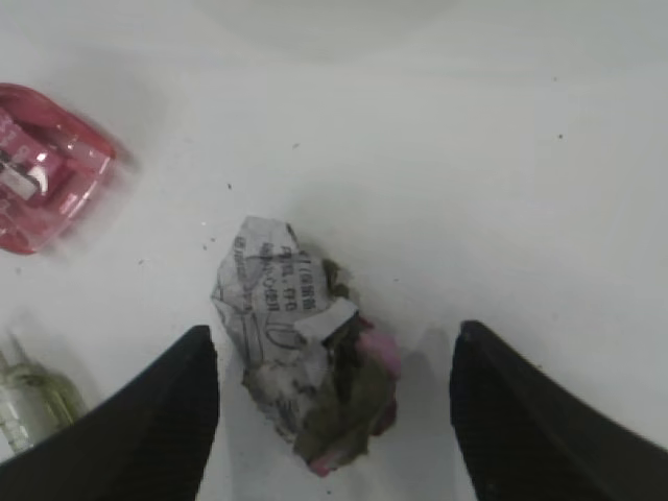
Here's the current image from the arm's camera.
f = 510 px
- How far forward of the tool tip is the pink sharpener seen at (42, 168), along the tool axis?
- ~2.5cm
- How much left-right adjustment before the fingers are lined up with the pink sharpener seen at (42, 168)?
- 7.1cm to the left
